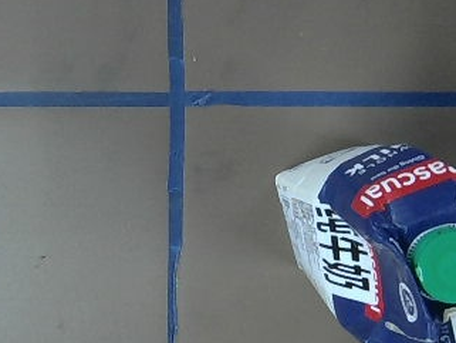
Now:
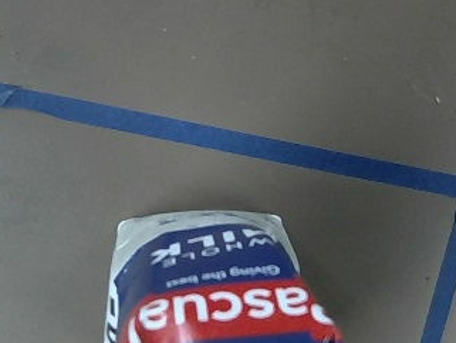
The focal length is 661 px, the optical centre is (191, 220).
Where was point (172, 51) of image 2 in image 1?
[308, 48]
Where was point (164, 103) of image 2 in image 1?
[307, 82]
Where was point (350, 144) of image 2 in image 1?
[435, 85]
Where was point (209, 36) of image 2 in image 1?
[331, 33]
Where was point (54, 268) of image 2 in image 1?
[252, 205]
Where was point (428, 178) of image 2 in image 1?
out of view
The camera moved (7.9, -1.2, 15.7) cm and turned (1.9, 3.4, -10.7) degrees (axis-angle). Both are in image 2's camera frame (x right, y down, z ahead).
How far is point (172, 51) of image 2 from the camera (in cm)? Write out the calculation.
Same point in image 1: (308, 48)
Lens distortion: small
Corrected for the turn = (308, 48) rotated by (-1.9, -3.4, 10.7) degrees = (295, 93)
Shift in x = 295 - 172 = 123 px
Pixels from centre = 295 - 191 = 104 px
Depth = (focal length * move right - pixels from centre * move ahead) / shift = (661 * 7.9 - 104 * 15.7) / 123 = (5221.9 - 1632.8) / 123 = 3589.1 / 123 = 29.2 cm
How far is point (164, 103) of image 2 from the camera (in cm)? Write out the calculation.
Same point in image 1: (307, 82)
Lens distortion: small
Corrected for the turn = (307, 82) rotated by (-1.9, -3.4, 10.7) degrees = (288, 126)
Shift in x = 288 - 164 = 124 px
Pixels from centre = 288 - 191 = 97 px
Depth = (focal length * move right - pixels from centre * move ahead) / shift = (661 * 7.9 - 97 * 15.7) / 124 = (5221.9 - 1522.9) / 124 = 3699 / 124 = 29.8 cm
